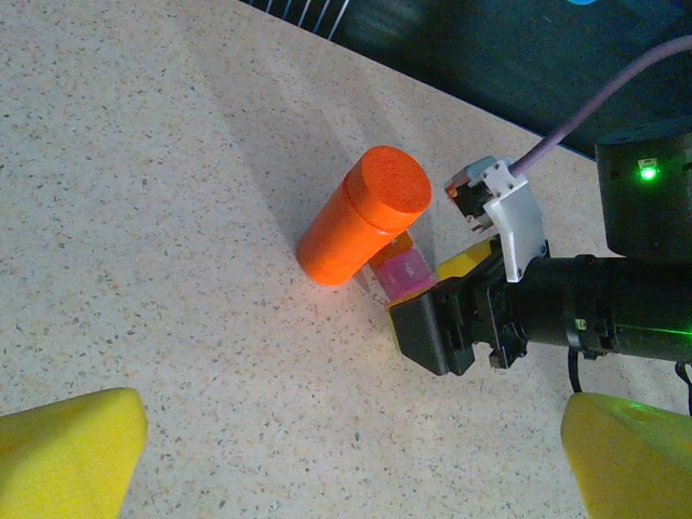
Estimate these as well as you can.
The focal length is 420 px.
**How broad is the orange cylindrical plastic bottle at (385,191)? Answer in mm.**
46 mm

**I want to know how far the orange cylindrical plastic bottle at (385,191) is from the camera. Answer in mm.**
246 mm

